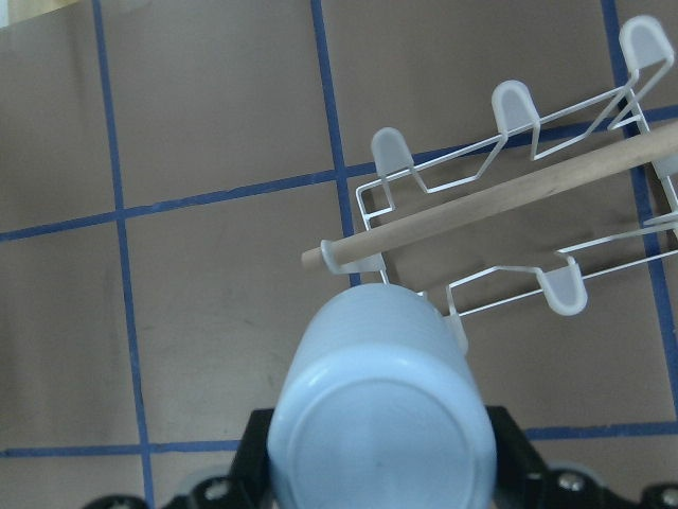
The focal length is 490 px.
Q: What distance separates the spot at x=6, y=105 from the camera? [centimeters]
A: 55.1 cm.
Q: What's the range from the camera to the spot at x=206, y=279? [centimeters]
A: 47.8 cm.
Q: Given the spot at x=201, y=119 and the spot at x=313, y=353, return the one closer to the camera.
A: The spot at x=313, y=353.
